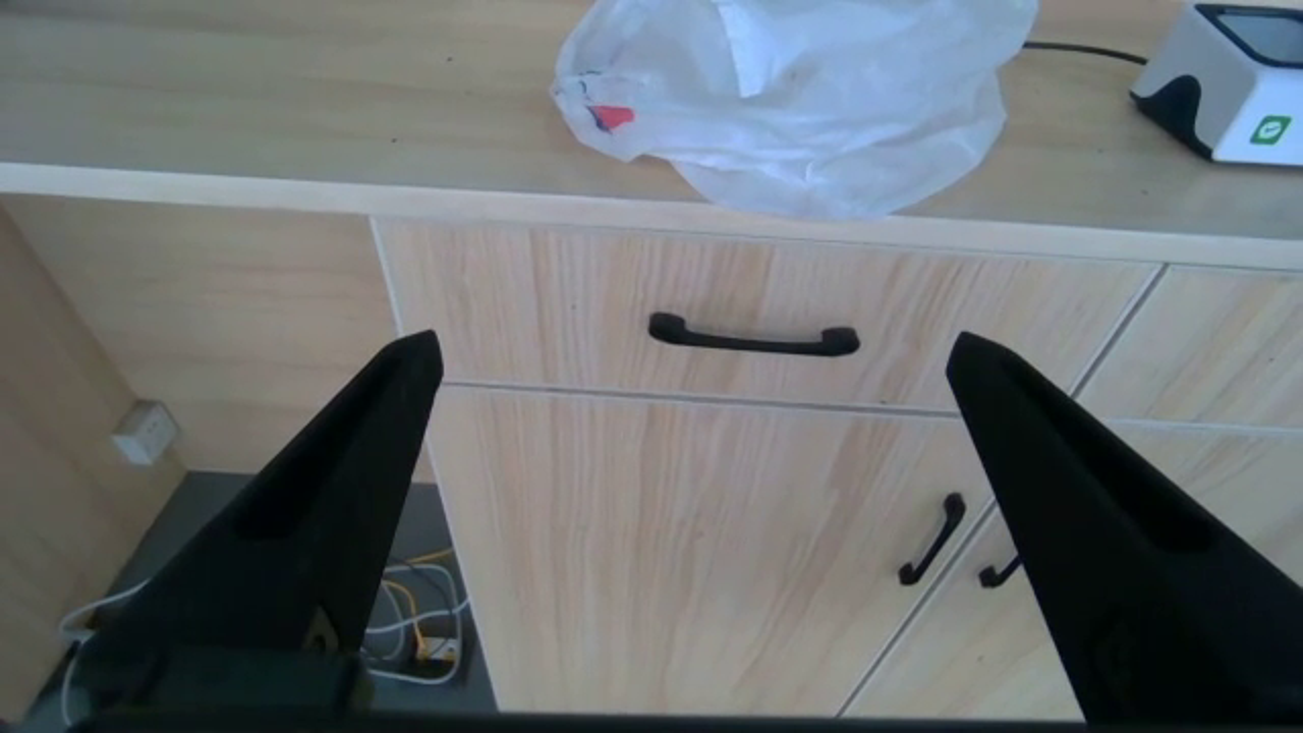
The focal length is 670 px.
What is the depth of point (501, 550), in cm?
58.6
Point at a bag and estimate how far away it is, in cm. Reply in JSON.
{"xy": [817, 92], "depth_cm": 29.3}
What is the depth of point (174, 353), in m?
1.04
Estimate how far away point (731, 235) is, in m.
0.36
